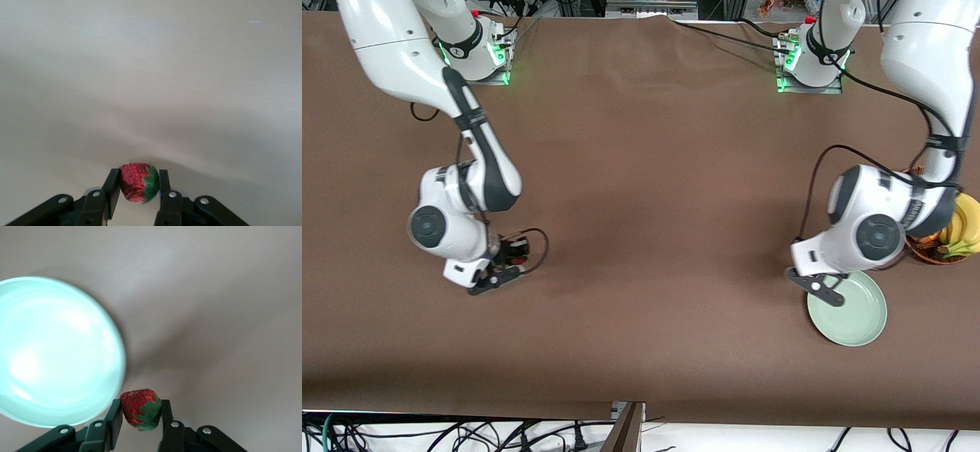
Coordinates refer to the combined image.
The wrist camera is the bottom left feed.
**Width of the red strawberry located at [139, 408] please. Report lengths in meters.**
0.031 meters

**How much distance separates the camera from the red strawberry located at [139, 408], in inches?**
5.5 inches

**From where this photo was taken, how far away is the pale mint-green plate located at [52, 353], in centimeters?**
24.5 centimeters

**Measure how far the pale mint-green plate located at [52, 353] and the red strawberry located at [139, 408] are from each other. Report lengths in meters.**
0.167 meters

